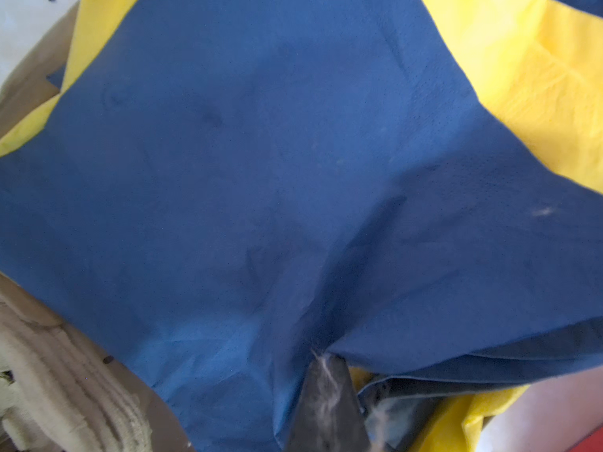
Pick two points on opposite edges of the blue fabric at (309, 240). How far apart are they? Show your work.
Actual size ≈ 17.3 cm
Edge pixels: (164, 399), (462, 74)
Size in the image = √((462 − 164)² + (399 − 74)²) = 441 px
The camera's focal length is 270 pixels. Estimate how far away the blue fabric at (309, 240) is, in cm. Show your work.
Distance from the camera = focal length × actual size / size in the image = 270 × 17.3 / 441 = 10.6 cm
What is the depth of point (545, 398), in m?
0.171
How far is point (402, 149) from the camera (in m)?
0.111
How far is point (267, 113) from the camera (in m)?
0.110
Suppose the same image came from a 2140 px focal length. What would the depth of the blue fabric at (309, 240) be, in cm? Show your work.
Distance from the camera = focal length × actual size / size in the image = 2140 × 17.3 / 441 = 84.0 cm
